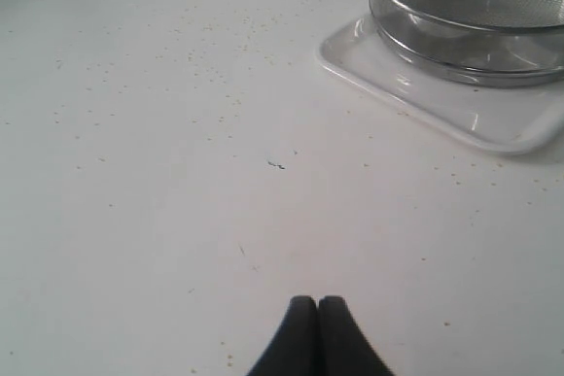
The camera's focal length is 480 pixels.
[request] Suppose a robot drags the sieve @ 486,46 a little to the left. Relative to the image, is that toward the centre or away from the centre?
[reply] toward the centre
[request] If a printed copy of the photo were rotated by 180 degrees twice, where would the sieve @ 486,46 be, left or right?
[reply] right
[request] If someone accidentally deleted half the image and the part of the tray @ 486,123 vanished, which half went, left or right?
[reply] right
